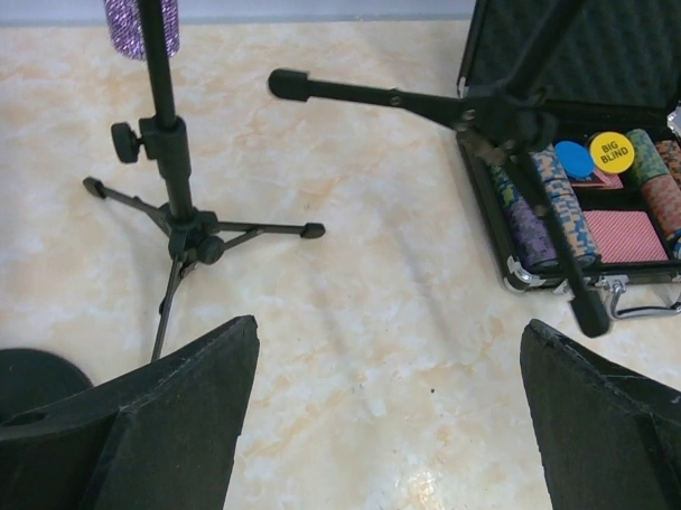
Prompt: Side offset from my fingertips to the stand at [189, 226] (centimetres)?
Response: left: 13.3 centimetres

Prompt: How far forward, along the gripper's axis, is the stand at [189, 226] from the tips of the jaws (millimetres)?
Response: 153 millimetres

